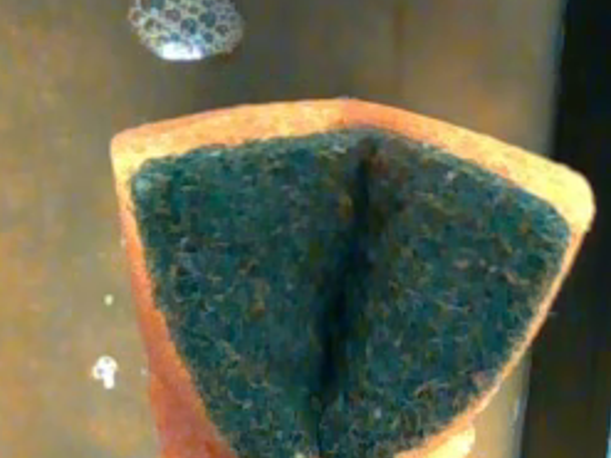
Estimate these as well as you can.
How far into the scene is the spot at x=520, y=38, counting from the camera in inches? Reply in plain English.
The spot at x=520, y=38 sits about 7.6 in away.
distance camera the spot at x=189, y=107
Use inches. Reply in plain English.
About 7.6 in from the camera.
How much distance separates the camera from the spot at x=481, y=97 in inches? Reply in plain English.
7.7 in from the camera.
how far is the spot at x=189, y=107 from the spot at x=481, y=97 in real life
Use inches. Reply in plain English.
Looks like 2.8 in.
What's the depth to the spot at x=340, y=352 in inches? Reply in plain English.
The depth is 3.4 in.
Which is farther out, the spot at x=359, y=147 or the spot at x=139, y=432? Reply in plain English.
The spot at x=139, y=432 is deeper.
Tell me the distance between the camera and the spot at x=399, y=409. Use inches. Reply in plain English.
It's about 3.3 in away.
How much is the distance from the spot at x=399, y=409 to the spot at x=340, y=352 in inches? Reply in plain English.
I'd say 0.3 in.
